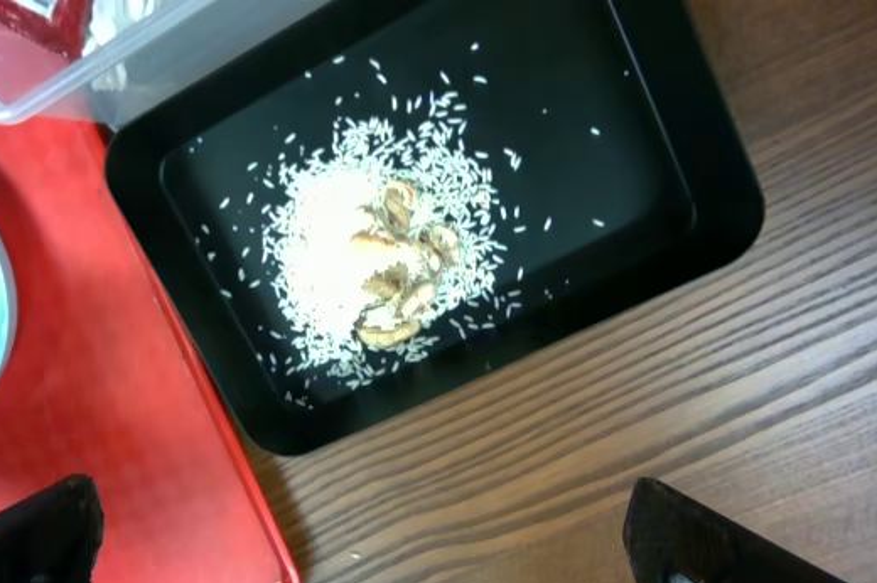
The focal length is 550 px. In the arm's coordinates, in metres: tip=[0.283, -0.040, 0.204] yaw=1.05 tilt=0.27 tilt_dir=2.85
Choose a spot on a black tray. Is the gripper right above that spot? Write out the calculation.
Black tray: at (638, 167)
Spot straight below the gripper: (388, 303)
Offset right in the image ≈ 0.126 m
Offset up in the image ≈ 0.071 m
Image right, in the arm's axes = (cos(yaw), sin(yaw)) = (cos(1.05), sin(1.05)) = (0.498, 0.867)
Image up, in the arm's axes = (-sin(yaw), cos(yaw)) = (-0.867, 0.498)
Move = offset right × image right + offset up × image up = 0.126 × (0.498, 0.867) + 0.071 × (-0.867, 0.498) = (0.001, 0.145) m
New position = tip + move = (0.283, -0.040) + (0.001, 0.145) = (0.284, 0.105) m
Length of the move = √(0.001² + 0.145²) = 0.145 m
Lined up (within 0.02 m)? 0.145 ≥ 0.02, so no
